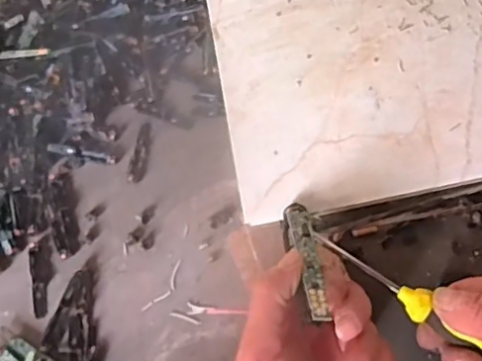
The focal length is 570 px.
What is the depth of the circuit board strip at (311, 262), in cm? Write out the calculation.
Opposite edges: (293, 204), (322, 322)
Actual size ≈ 7.3 cm
Size in pixels = sqrt((322 - 293)^2 + (322 - 204)^2) = 122 px
Depth = focal length * actual size / size in pixels = 570 * 7.3 / 122 = 34.1 cm
